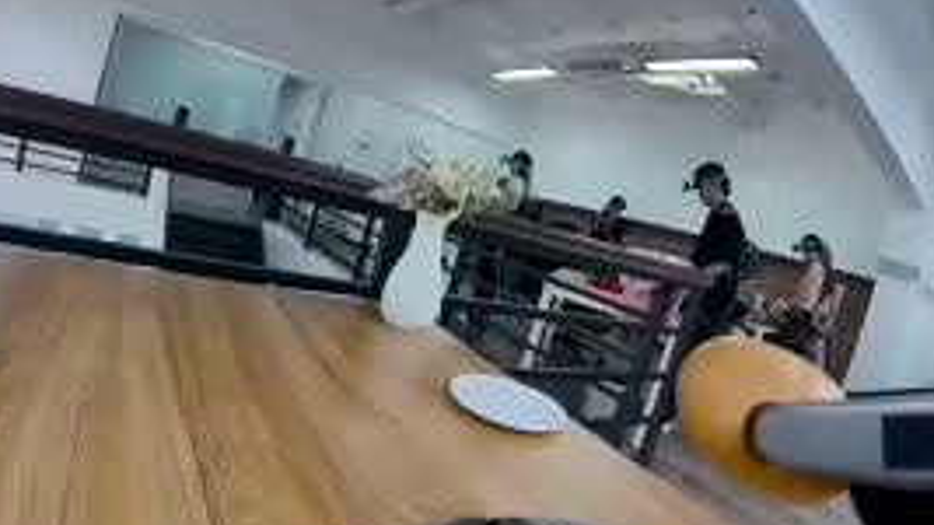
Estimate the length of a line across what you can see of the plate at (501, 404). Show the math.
Actual size ≈ 15.1 cm
Opposite edges: (451, 381), (561, 425)
Size in the image = sqrt((561 - 451)^2 + (425 - 381)^2) = 118 px
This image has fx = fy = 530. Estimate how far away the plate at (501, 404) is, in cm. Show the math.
Distance = focal length * actual size / size in the image = 530 * 15.1 / 118 = 67.8 cm
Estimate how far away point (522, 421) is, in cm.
61.1
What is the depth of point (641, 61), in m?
4.672
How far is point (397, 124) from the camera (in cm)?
578.8
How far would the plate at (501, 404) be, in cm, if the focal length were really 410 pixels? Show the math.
Distance = focal length * actual size / size in the image = 410 * 15.1 / 118 = 52.5 cm
